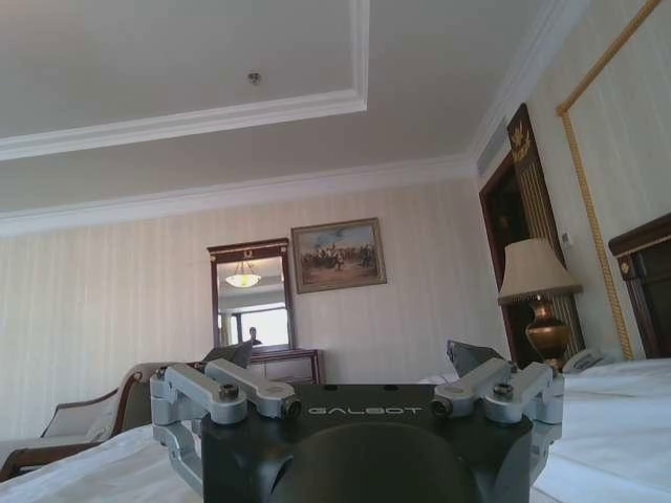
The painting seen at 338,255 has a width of 0.79m.
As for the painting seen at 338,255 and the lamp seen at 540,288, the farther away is the painting.
